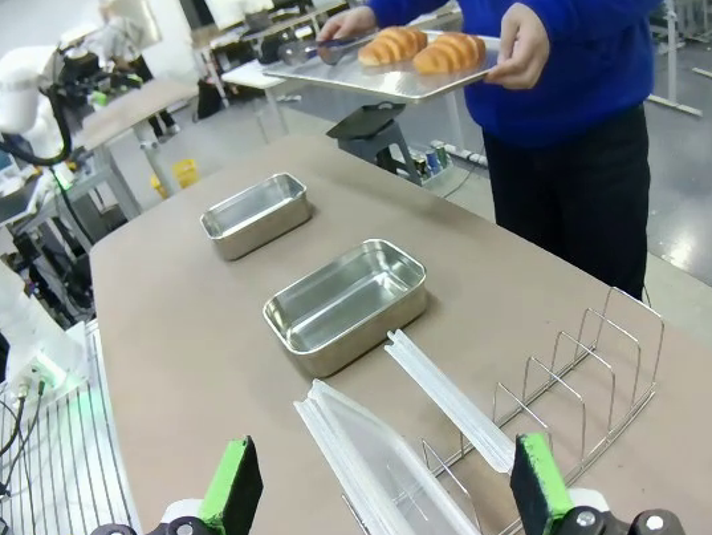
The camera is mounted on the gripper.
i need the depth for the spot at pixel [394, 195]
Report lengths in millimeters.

805 mm

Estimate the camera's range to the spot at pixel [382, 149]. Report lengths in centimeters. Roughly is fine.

247 cm

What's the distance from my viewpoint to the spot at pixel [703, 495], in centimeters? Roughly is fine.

30 cm

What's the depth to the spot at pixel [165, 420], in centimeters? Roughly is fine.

55 cm

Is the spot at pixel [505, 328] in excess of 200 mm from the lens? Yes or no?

yes

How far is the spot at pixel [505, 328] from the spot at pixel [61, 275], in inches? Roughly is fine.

94 in

